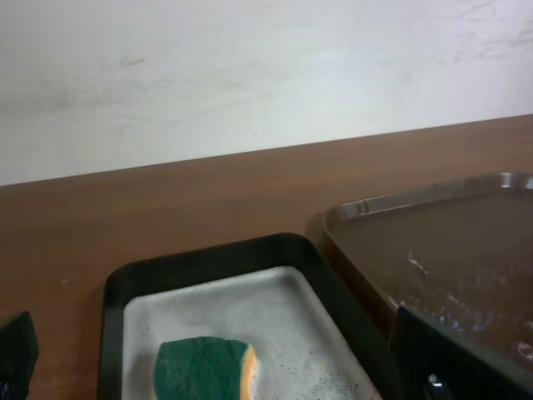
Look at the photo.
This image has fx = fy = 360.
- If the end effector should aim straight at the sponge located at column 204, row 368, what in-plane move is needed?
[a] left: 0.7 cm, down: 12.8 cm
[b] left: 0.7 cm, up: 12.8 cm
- a
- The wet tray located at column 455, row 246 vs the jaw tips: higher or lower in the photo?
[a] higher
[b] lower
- a
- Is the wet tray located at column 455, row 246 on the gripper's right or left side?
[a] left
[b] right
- b
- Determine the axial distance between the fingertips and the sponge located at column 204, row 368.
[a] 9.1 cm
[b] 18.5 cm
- a
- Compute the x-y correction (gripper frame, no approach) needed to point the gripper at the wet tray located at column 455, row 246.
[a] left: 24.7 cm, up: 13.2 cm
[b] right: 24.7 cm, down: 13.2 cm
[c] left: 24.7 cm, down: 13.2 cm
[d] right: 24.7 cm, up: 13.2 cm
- b
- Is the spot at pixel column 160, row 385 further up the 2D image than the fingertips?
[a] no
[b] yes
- a
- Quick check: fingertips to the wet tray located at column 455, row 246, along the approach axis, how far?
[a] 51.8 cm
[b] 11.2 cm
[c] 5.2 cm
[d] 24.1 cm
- d
